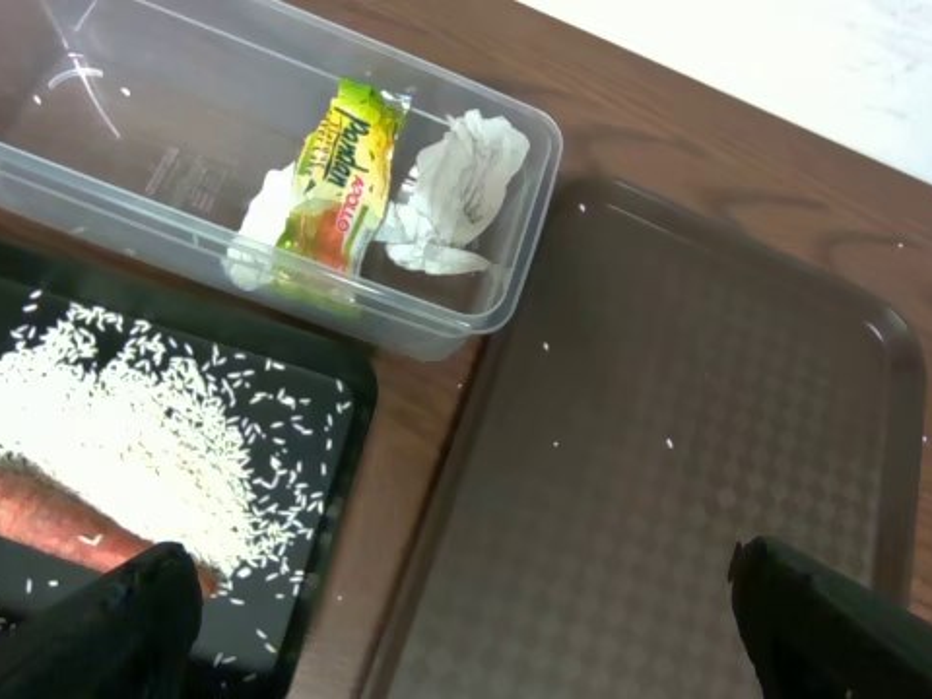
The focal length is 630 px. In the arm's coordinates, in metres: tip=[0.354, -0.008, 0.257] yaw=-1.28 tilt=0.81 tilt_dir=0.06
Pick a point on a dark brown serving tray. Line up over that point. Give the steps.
Dark brown serving tray: pixel (692, 420)
Where the gripper would land: (343, 563)
Offset right in the picture ≈ 0.216 m
Offset up in the picture ≈ 0.089 m
Picture right, in the arm's axes = (cos(yaw), sin(yaw)) = (cos(-1.28), sin(-1.28)) = (0.287, -0.958)
Picture up, in the arm's axes = (-sin(yaw), cos(yaw)) = (0.958, 0.287)
Move = offset right × picture right + offset up × picture up = 0.216 × (0.287, -0.958) + 0.089 × (0.958, 0.287) = (0.147, -0.181) m
New position = tip + move = (0.354, -0.008) + (0.147, -0.181) = (0.501, -0.189) m
Distance to move = √(0.147² + (-0.181)²) = 0.233 m
Already lined up (within 0.02 m)? 0.233 ≥ 0.02, so no
